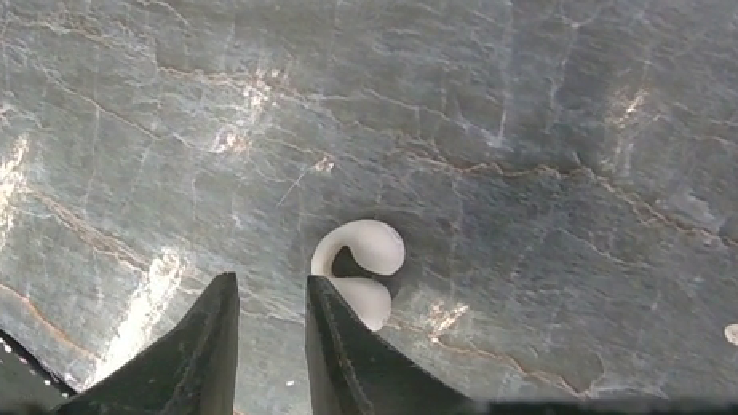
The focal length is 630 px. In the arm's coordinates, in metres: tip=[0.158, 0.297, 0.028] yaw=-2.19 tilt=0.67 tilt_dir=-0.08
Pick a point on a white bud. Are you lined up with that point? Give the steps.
White bud: at (377, 245)
Spot straight below the gripper: (300, 260)
Offset right in the image: about 0.021 m
Offset up in the image: about 0.009 m
Image right, in the arm's axes = (cos(yaw), sin(yaw)) = (cos(-2.19), sin(-2.19)) = (-0.580, -0.814)
Image up, in the arm's axes = (-sin(yaw), cos(yaw)) = (0.814, -0.580)
Move = offset right * image right + offset up * image up = 0.021 * (-0.580, -0.814) + 0.009 * (0.814, -0.580) = (-0.005, -0.022) m
Target = tip + move = (0.158, 0.297) + (-0.005, -0.022) = (0.153, 0.275) m
Distance to move = sqrt((-0.005)^2 + (-0.022)^2) = 0.023 m
Lined up (within 0.02 m)? 0.023 >= 0.02, so no
